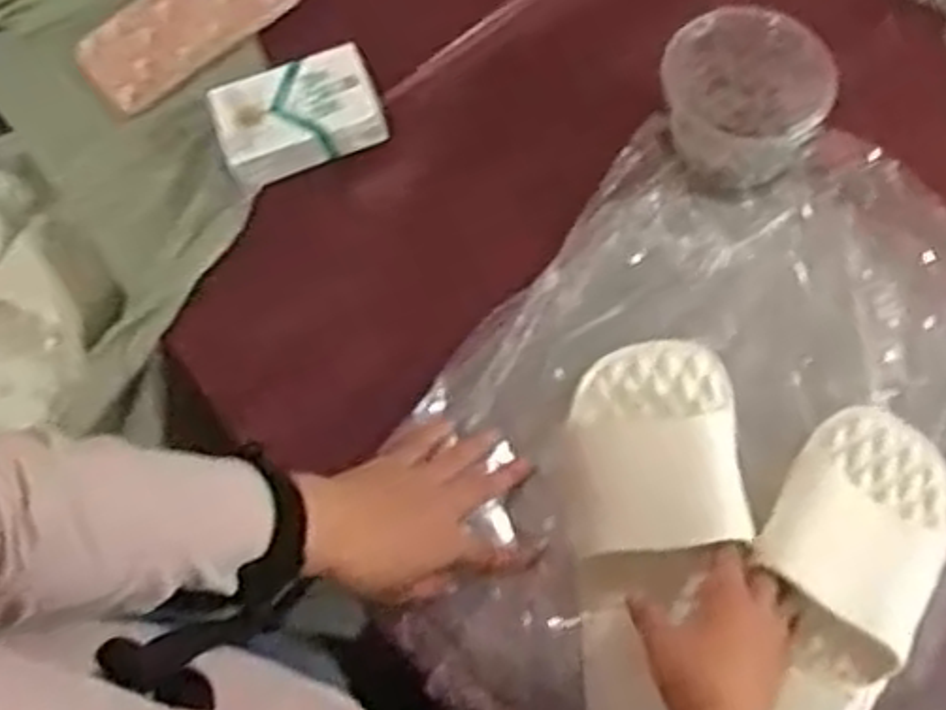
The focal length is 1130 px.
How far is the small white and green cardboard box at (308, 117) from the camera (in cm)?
82.1
